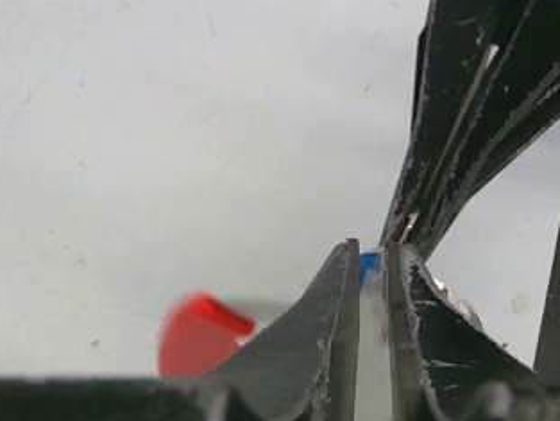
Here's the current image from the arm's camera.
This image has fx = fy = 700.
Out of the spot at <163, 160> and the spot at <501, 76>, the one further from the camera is the spot at <163, 160>.
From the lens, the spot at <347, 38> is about 22.5 inches away.
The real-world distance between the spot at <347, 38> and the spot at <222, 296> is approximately 9.9 inches.
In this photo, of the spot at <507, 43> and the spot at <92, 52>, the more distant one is the spot at <92, 52>.
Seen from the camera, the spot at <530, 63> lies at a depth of 5.9 inches.
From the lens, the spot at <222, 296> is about 17.4 inches away.
